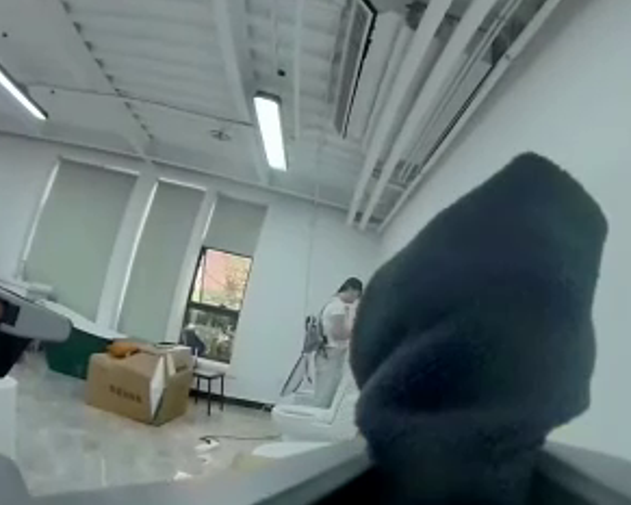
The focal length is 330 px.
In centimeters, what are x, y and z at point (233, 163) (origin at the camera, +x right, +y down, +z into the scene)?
(-104.3, -108.2, 429.1)

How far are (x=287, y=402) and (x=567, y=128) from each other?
2.895 meters

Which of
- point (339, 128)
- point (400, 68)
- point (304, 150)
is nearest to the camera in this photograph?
point (400, 68)

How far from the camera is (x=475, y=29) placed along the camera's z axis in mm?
1155

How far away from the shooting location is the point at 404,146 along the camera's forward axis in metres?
2.265

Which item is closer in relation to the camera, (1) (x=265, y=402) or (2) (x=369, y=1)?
(2) (x=369, y=1)

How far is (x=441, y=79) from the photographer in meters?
1.516

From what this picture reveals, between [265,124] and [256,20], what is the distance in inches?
30.03

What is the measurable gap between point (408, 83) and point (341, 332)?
2.080m

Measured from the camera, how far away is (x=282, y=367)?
3920 millimetres

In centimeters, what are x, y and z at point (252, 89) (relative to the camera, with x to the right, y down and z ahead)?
(-54.6, -125.0, 261.4)

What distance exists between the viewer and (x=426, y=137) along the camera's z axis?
84.95 inches

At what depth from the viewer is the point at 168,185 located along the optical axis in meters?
4.497

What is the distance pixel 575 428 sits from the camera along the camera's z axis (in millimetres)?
495

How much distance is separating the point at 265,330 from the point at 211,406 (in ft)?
3.431

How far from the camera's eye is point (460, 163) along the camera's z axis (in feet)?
5.707

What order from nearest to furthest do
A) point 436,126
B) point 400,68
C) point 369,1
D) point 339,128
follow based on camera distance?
point 369,1 < point 400,68 < point 436,126 < point 339,128

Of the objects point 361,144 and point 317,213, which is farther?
point 317,213

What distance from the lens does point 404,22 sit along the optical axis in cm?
141.8

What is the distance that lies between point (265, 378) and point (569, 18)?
4.149m

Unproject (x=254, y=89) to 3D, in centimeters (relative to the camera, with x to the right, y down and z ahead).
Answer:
(-54.5, -128.6, 268.9)

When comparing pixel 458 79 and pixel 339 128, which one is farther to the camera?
pixel 339 128

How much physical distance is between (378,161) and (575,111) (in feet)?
6.653
